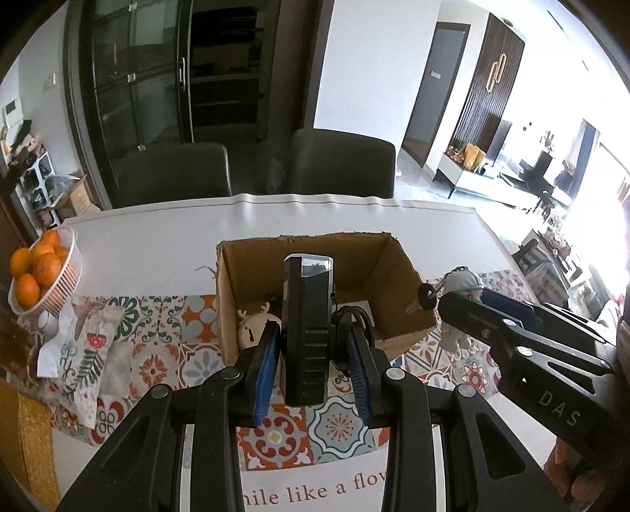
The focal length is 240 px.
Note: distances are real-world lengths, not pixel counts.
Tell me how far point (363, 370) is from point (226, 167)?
636 millimetres

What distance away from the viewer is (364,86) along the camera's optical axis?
3.456ft

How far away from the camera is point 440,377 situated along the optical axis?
1.160 ft

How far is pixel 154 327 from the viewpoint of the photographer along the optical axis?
345mm

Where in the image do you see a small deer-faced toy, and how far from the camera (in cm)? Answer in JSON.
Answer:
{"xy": [253, 329], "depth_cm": 32.5}

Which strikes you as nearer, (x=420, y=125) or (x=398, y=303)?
(x=398, y=303)

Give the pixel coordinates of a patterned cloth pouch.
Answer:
[84,346]

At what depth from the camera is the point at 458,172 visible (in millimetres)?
2077

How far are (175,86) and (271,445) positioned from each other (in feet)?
5.283

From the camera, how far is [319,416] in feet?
0.989

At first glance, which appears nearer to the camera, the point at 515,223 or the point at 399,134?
the point at 399,134

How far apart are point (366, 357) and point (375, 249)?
0.896ft

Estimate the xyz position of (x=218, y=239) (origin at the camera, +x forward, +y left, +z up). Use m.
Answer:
(0.490, 0.201, 0.060)

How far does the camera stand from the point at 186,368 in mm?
313

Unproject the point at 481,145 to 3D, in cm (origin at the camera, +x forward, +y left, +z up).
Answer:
(215.2, -207.4, 150.1)

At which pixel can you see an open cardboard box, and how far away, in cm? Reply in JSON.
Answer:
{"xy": [398, 284], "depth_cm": 32.5}

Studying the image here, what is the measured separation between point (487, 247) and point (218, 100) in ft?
10.651

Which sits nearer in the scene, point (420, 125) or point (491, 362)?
point (491, 362)

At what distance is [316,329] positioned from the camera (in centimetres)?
10.6

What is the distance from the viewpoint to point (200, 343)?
0.345 metres
